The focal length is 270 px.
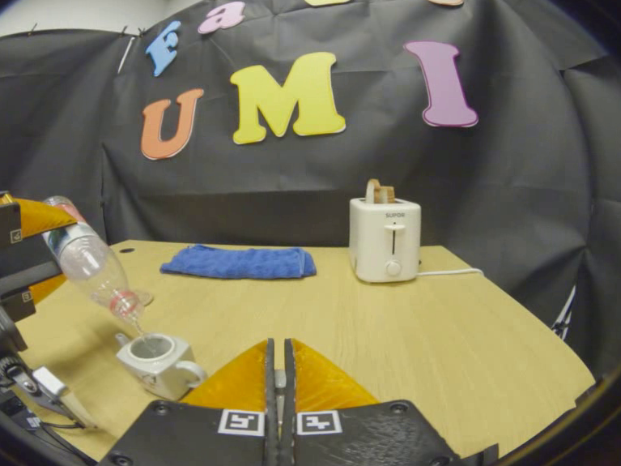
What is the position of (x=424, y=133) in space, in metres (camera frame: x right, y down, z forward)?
(0.315, -0.306, 0.633)

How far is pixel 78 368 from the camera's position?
18.2 cm

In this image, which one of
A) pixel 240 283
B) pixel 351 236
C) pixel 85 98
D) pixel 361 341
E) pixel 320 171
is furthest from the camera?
pixel 85 98

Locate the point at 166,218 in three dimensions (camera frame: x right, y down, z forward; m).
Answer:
(-0.601, -0.078, 1.004)

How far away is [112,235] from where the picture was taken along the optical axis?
1.178 metres

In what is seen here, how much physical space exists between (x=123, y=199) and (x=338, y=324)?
1.253 meters

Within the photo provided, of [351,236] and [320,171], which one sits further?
[320,171]

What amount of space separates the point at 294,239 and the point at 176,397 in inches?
27.33

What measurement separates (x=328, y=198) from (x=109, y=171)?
1.192 m

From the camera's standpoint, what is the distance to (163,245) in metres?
0.876

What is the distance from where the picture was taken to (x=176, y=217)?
0.978 m

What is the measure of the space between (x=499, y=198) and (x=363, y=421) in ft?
2.570

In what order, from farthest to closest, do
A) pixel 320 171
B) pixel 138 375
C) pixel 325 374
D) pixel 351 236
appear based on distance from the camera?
pixel 320 171 → pixel 351 236 → pixel 138 375 → pixel 325 374

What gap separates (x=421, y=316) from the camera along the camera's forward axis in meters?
0.366

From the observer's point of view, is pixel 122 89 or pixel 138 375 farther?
pixel 122 89

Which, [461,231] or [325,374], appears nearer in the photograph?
[325,374]

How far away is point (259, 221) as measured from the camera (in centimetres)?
86.4

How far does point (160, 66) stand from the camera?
940 mm

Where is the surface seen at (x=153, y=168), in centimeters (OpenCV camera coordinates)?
(-66.9, -33.4, 98.3)

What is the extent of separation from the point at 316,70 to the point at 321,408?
2.915 ft

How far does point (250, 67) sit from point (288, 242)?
72.3 centimetres

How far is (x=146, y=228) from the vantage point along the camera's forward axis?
3.490 ft

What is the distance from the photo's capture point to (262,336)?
322mm
